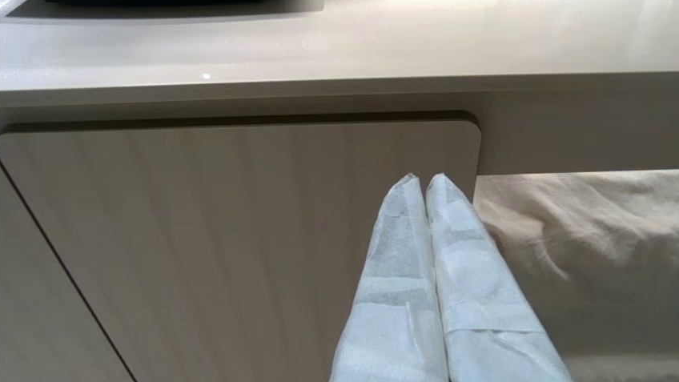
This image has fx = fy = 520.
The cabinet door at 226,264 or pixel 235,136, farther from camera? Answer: the cabinet door at 226,264
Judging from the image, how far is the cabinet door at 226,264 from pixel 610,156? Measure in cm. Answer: 38.7 centimeters
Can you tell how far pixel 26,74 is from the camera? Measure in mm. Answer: 445 millimeters
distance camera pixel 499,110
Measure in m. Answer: 0.428 meters
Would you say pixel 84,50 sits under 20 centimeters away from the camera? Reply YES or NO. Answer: NO
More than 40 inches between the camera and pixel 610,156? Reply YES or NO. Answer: NO
